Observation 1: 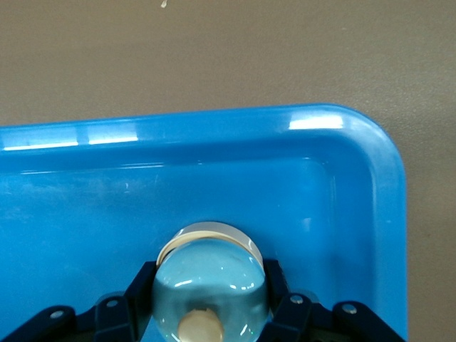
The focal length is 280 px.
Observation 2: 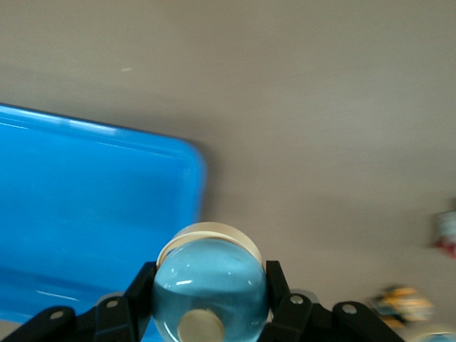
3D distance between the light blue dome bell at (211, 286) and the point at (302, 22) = 11.1 in
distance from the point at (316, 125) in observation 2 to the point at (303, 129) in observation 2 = 0.6 in
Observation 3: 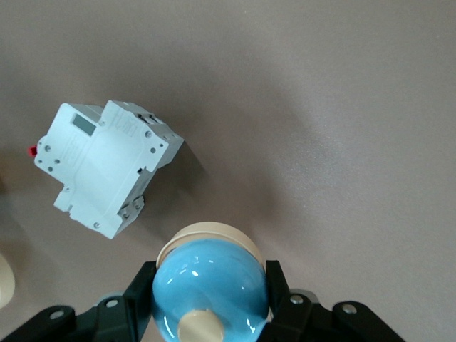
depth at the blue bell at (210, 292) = 4.6 in
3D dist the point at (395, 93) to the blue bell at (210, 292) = 6.3 in
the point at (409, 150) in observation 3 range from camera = 7.0 in
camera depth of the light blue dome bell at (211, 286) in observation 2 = 4.8 in
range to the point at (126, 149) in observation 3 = 6.3 in
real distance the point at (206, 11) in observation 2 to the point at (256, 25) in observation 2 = 2.2 in
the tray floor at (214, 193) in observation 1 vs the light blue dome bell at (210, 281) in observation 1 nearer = the light blue dome bell
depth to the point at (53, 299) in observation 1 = 6.7 in
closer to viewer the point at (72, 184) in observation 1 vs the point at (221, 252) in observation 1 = the point at (221, 252) in observation 1
